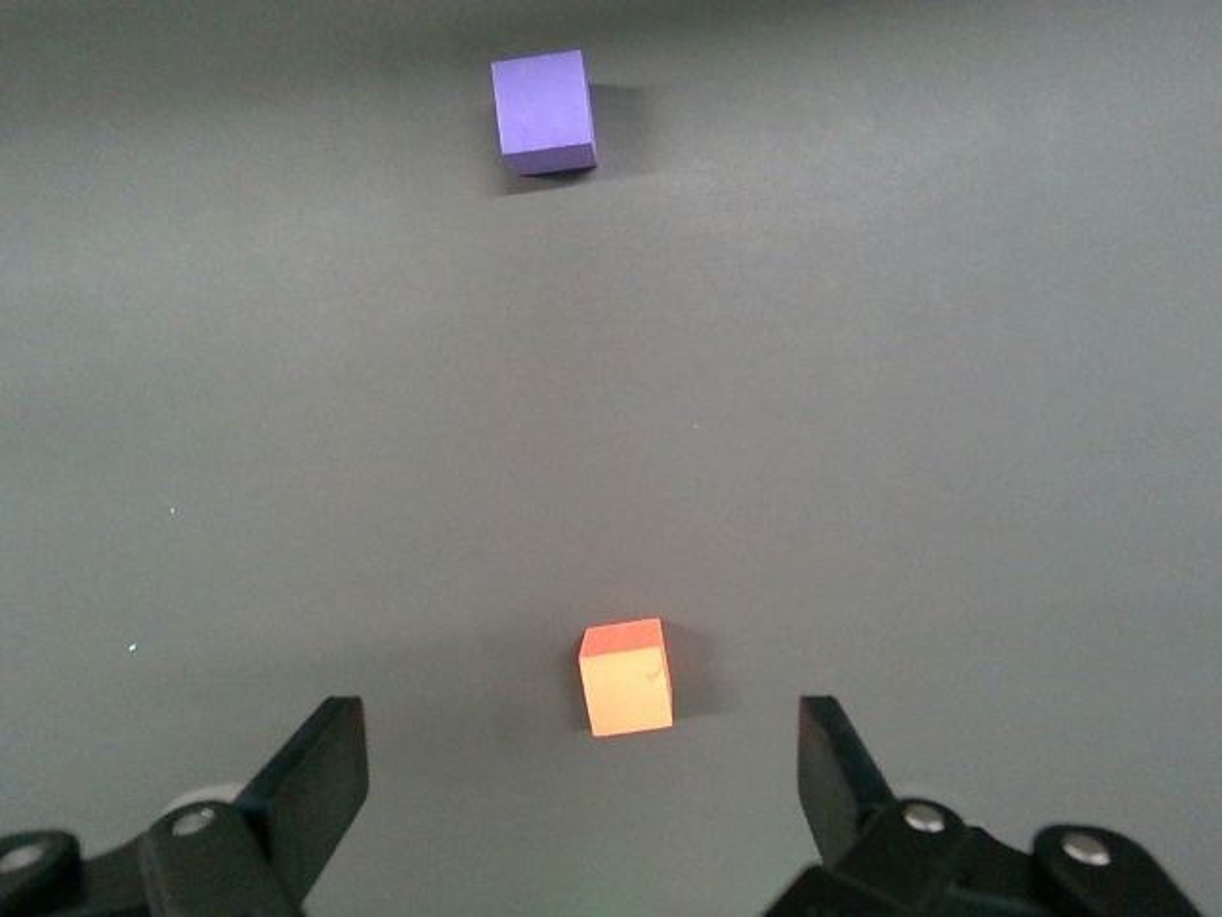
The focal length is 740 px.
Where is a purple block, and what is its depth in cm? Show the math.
Pixel: (545, 119)
Edges: (499, 120), (590, 108)
Apparent size = √((590 − 499)² + (120 − 108)²) = 92 px
Actual size ≈ 6.2 cm
Distance from the camera = focal length × actual size / apparent size = 740 × 6.2 / 92 = 49.9 cm
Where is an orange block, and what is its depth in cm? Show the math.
Pixel: (625, 673)
Edges: (617, 623), (633, 731)
Apparent size = √((633 − 617)² + (731 − 623)²) = 109 px
Actual size ≈ 8.1 cm
Distance from the camera = focal length × actual size / apparent size = 740 × 8.1 / 109 = 55.0 cm
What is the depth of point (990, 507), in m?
0.57
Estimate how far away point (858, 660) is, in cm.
59.1
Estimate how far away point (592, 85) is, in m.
0.54
